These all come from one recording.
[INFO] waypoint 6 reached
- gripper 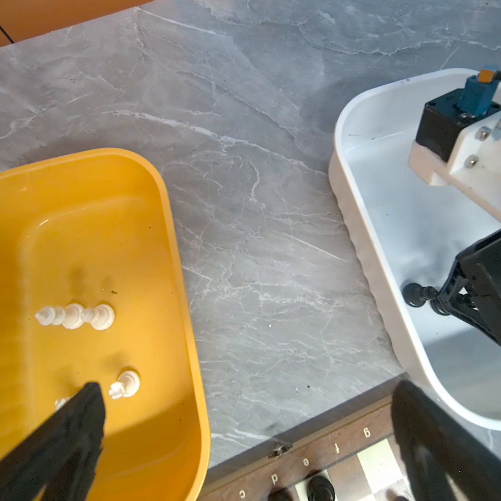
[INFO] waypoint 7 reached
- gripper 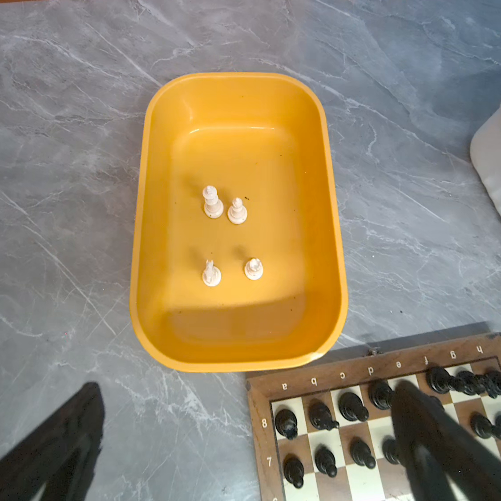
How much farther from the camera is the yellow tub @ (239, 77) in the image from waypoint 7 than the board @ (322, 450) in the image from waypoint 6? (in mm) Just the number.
59
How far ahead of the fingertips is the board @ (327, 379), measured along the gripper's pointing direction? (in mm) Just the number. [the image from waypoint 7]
114
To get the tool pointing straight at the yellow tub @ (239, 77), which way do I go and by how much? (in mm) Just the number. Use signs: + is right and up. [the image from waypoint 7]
(-6, 80)
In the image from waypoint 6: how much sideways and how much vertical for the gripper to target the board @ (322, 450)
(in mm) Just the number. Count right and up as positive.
(57, -154)
